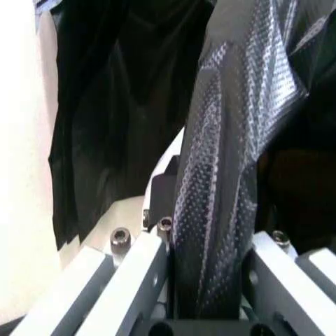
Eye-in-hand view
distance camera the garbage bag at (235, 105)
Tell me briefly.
Roughly 3.0 inches from the viewpoint.
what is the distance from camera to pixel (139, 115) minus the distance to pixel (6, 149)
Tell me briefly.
Just about 2.9 inches.
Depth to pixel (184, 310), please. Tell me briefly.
Around 3.3 inches.
